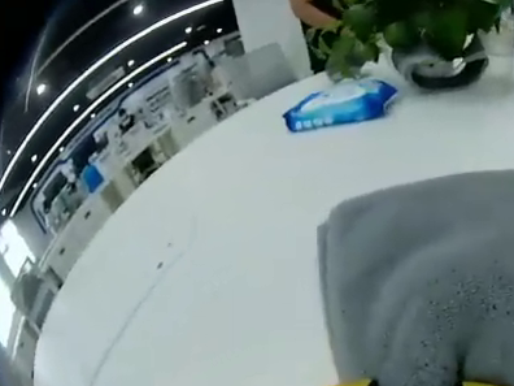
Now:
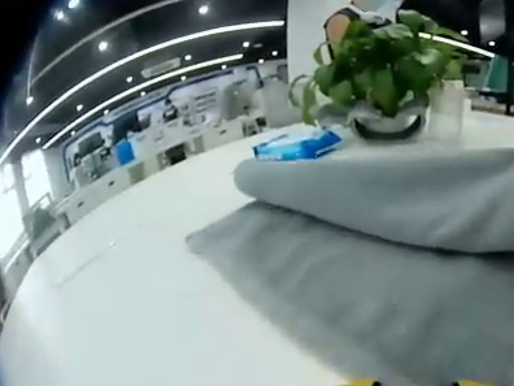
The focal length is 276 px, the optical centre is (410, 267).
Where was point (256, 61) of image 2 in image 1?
[201, 44]
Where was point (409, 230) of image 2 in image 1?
out of view
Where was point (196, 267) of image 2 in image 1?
hidden
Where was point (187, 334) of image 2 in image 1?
out of view
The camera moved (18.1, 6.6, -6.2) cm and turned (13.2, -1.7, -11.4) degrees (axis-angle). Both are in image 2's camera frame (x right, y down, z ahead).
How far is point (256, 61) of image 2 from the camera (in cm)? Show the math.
Same point in image 1: (201, 44)
Lens distortion: too large to triangulate
Estimated depth: about 369.8 cm
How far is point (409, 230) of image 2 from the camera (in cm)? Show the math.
Same point in image 1: out of view, so can't triangulate
Estimated depth: about 21.1 cm
